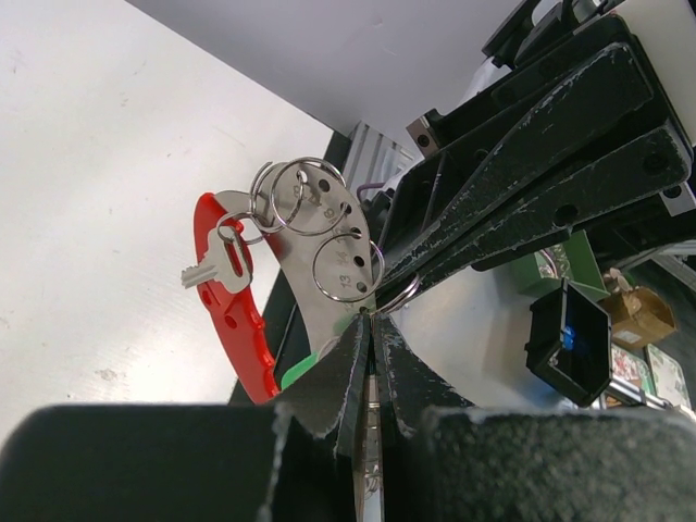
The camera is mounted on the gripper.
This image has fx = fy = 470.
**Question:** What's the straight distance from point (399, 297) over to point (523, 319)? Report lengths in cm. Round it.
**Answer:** 70 cm

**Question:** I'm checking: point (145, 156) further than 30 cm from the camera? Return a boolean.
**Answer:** True

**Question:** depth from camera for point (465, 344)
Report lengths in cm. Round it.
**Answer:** 69 cm

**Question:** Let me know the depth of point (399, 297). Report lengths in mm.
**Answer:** 159 mm

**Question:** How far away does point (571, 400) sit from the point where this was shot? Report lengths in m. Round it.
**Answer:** 0.72 m

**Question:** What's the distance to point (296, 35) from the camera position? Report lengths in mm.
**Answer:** 726 mm

